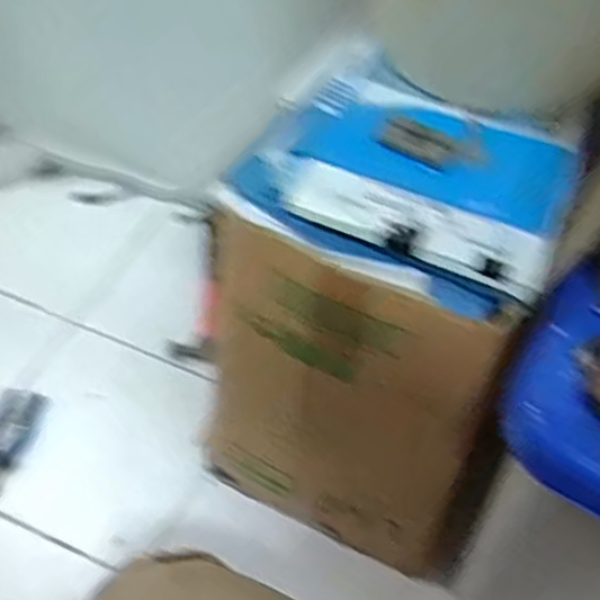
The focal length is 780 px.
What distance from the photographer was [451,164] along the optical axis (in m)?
0.657

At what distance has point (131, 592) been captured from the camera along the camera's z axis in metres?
0.673

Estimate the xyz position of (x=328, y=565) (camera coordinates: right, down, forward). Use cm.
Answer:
(3.5, 32.5, 93.5)

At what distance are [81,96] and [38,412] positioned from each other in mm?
582

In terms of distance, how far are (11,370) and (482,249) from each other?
74.2 centimetres

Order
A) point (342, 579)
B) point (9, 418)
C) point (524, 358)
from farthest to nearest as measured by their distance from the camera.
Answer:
point (9, 418) → point (342, 579) → point (524, 358)

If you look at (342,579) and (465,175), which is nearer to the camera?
(465,175)

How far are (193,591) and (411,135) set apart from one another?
43.2 centimetres

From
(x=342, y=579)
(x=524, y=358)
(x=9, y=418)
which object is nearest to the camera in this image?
(x=524, y=358)

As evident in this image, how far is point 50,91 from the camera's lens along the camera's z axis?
1.364m

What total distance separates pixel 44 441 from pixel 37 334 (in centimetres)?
17.0

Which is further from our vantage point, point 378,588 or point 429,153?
point 378,588

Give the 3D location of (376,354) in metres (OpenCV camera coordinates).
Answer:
(0.066, 0.047, 0.674)

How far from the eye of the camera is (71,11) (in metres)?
1.279

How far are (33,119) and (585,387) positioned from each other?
1133 mm

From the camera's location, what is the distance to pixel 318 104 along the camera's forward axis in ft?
2.261

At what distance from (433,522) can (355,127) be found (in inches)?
16.65

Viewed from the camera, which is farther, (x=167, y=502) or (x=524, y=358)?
(x=167, y=502)

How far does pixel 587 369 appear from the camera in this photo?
0.580 m

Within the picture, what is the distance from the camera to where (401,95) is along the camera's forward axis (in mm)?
704

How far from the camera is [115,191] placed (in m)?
1.336

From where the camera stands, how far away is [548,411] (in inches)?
22.86

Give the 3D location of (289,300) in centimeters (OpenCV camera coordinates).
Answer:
(-0.9, 0.0, 68.9)
